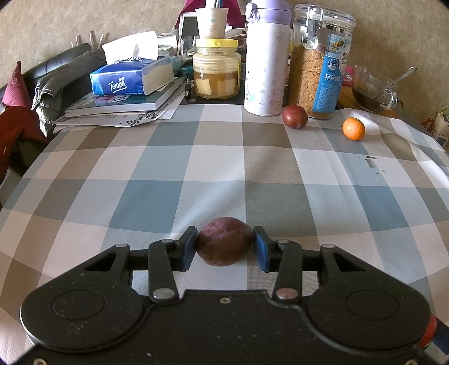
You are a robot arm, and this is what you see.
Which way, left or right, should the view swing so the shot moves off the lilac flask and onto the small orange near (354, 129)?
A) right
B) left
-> A
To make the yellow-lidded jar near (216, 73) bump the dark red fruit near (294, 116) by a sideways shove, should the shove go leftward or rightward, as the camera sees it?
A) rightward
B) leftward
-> A
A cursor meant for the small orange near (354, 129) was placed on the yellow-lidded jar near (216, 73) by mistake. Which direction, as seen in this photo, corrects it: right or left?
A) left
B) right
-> B
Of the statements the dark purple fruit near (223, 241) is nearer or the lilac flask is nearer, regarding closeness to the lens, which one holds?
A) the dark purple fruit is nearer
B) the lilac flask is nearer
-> A
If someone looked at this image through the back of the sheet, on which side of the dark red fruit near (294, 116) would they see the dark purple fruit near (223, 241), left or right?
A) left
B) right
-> B
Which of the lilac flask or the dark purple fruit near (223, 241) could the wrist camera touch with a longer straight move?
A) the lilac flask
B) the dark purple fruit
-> A
